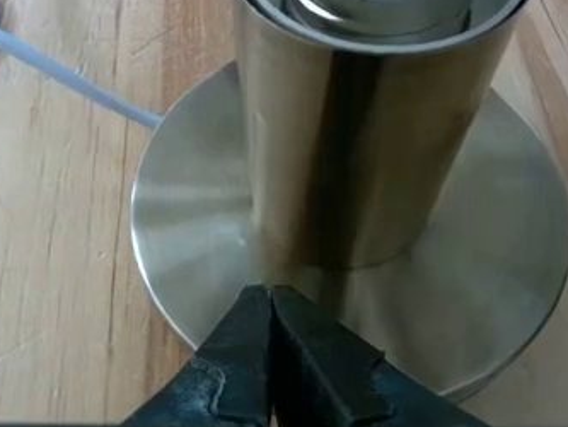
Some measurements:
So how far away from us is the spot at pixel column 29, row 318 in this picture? approximately 131 millimeters
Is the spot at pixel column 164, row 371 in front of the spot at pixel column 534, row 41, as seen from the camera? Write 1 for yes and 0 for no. 1
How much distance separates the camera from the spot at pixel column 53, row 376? approximately 124 millimeters
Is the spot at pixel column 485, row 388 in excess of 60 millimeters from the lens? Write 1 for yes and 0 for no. 1
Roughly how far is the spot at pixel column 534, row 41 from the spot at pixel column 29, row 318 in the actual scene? approximately 166 millimeters
